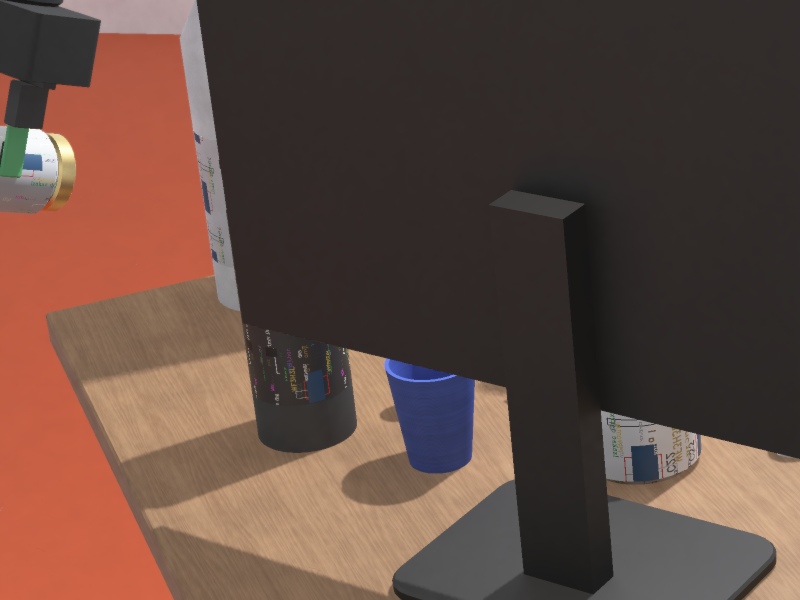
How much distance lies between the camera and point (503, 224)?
1.58m

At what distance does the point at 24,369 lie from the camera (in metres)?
4.13

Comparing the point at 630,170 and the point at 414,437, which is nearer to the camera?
the point at 630,170

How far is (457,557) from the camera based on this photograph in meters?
1.73

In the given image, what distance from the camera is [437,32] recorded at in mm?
1588

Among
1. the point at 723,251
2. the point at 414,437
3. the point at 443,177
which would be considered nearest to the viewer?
the point at 723,251

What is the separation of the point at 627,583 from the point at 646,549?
0.142 ft

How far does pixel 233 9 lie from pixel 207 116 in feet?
1.26

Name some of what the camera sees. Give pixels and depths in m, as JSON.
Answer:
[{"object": "jar", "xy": [40, 175], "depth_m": 1.832}]

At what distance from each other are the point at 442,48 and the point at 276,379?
381 millimetres

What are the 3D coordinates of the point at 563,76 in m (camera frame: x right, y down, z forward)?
(0.099, -0.135, 1.542)

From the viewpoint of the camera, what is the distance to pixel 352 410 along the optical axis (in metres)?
1.92

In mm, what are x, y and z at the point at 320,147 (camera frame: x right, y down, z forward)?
(-53, -101, 1689)

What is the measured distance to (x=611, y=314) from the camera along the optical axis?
159.7 centimetres

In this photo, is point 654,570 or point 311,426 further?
point 311,426

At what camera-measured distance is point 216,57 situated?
171.3 cm

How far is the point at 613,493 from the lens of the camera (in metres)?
1.80

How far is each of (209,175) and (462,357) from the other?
470mm
